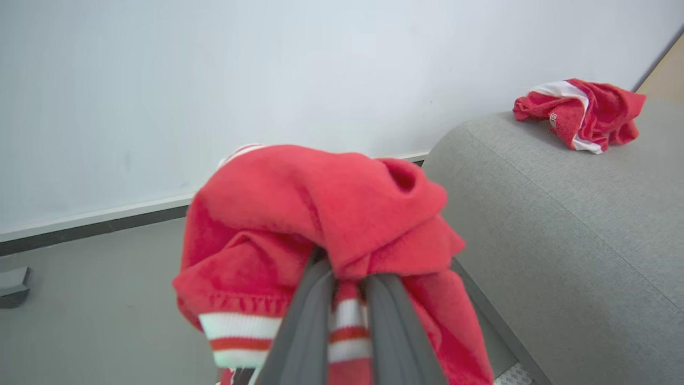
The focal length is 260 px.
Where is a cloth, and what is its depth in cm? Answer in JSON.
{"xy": [590, 110], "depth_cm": 41.9}
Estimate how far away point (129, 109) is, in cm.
47.5
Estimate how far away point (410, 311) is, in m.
0.067
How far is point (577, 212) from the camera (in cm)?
37.4
